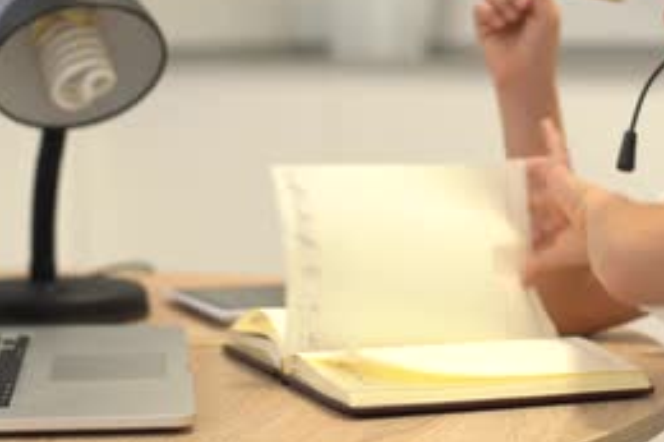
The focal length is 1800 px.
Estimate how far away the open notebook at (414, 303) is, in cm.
139.3
